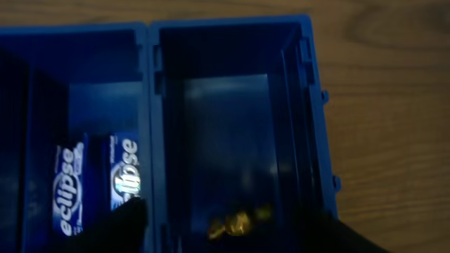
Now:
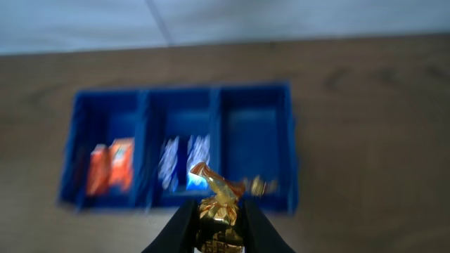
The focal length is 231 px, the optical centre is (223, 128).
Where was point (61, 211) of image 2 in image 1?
out of view
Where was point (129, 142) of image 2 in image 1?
out of view
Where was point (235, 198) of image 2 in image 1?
on the gripper
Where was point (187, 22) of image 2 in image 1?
out of view
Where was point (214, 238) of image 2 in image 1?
moved
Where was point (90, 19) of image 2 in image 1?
out of view
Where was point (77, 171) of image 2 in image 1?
out of view
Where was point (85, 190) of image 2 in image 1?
out of view
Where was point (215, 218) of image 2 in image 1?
moved
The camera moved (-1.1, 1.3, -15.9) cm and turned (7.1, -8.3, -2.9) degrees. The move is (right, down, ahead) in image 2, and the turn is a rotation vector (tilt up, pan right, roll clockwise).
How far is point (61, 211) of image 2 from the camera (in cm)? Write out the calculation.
In image 1: out of view, so can't triangulate
Depth: about 36.0 cm
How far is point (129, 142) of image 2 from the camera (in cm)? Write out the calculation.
In image 1: out of view, so can't triangulate
Depth: about 37.1 cm
